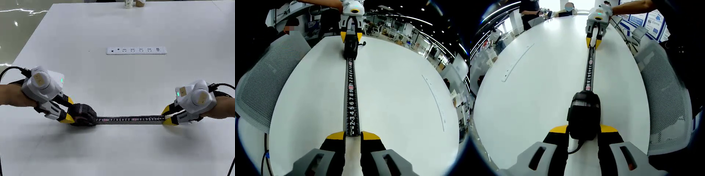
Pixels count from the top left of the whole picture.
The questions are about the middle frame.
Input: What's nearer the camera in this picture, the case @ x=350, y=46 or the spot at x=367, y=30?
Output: case @ x=350, y=46
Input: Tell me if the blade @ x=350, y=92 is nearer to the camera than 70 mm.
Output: Nope.
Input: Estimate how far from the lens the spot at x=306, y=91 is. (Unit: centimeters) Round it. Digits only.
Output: 16
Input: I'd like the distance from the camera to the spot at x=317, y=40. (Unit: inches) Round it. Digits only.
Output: 30
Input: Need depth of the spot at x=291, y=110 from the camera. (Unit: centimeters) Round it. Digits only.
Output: 13
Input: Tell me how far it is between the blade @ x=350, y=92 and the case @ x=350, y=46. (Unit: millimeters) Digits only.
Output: 157
